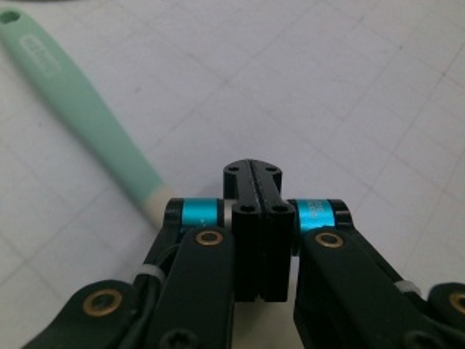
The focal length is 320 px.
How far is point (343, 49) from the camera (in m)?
0.153
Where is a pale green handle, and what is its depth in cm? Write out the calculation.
Location: (59, 81)
Edges: (67, 125), (102, 98)
Size in pixels = √((102 − 67)² + (125 − 98)²) = 44 px
True size ≈ 1.7 cm
Depth = focal length × true size / size in pixels = 320 × 1.7 / 44 = 12.4 cm
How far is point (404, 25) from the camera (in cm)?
16.5
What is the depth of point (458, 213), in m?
0.121
